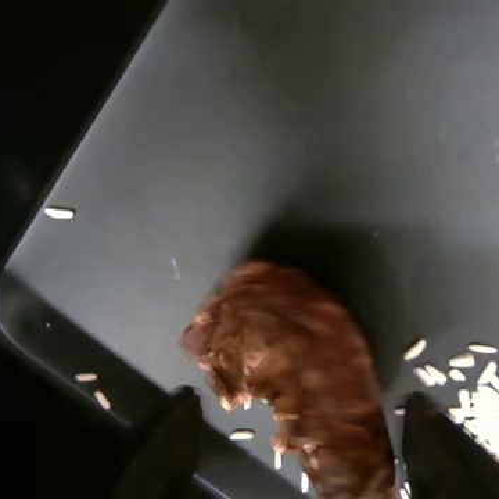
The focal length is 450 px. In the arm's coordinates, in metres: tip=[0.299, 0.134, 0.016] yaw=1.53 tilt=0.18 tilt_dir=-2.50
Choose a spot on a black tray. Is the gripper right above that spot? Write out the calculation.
Black tray: at (441, 153)
Where the gripper would land: (299, 410)
Gap right in the picture ≈ 0.027 m
Gap up in the picture ≈ 0.052 m
Picture right, in the arm's axes = (cos(yaw), sin(yaw)) = (cos(1.53), sin(1.53)) = (0.041, 0.999)
Picture up, in the arm's axes = (-sin(yaw), cos(yaw)) = (-0.999, 0.041)
Move = gap right · picture right + gap up · picture up = 0.027 · (0.041, 0.999) + 0.052 · (-0.999, 0.041) = (-0.051, 0.029) m
New position = tip + move = (0.299, 0.134) + (-0.051, 0.029) = (0.248, 0.163) m
Distance to move = √((-0.051)² + 0.029²) = 0.059 m
Lined up (within 0.02 m)? 0.059 ≥ 0.02, so no
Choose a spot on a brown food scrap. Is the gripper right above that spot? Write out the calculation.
Brown food scrap: at (280, 363)
Where the gripper would land: (299, 410)
Gap right in the picture ≈ -0.004 m
Gap up in the picture ≈ 0.013 m
Picture right, in the arm's axes = (cos(yaw), sin(yaw)) = (cos(1.53), sin(1.53)) = (0.041, 0.999)
Picture up, in the arm's axes = (-sin(yaw), cos(yaw)) = (-0.999, 0.041)
Move = gap right · picture right + gap up · picture up = -0.004 · (0.041, 0.999) + 0.013 · (-0.999, 0.041) = (-0.013, -0.003) m
New position = tip + move = (0.299, 0.134) + (-0.013, -0.003) = (0.286, 0.131) m
Distance to move = √((-0.013)² + (-0.003)²) = 0.013 m
Lined up (within 0.02 m)? 0.013 < 0.02, so yes
